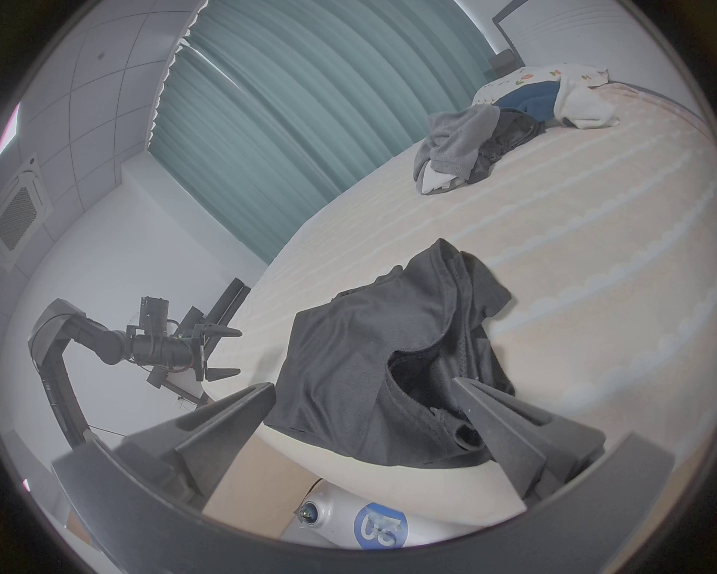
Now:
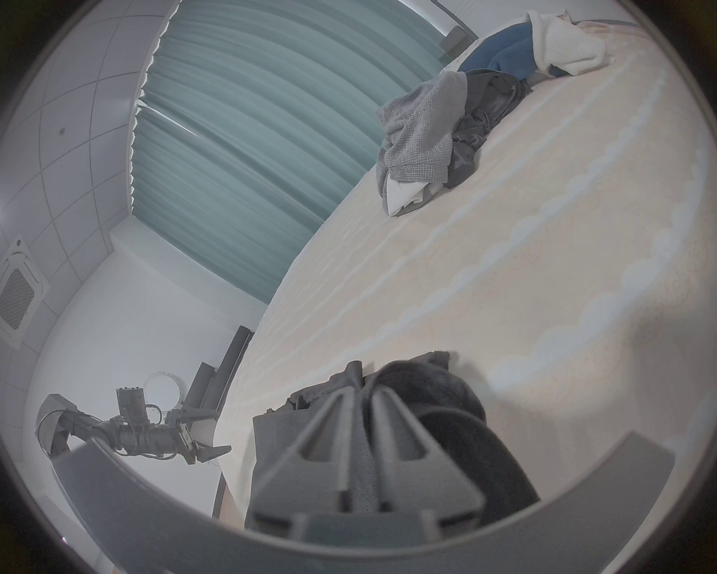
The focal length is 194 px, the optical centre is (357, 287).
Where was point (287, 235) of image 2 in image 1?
[302, 199]
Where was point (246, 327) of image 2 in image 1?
[241, 280]
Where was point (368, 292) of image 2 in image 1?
[401, 236]
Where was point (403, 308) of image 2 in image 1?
[430, 242]
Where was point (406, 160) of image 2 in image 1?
[446, 158]
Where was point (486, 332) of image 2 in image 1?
[478, 248]
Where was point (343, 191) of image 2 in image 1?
[365, 170]
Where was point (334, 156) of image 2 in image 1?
[366, 136]
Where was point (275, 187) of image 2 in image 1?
[302, 150]
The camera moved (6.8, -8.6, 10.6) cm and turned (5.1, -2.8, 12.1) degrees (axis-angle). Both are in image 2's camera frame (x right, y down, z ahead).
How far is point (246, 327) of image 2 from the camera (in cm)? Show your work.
Same point in image 1: (241, 280)
Lens distortion: too large to triangulate
Depth ≈ 229.9 cm
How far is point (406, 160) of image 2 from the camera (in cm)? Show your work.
Same point in image 1: (446, 158)
Lens distortion: too large to triangulate
Depth ≈ 20.4 cm
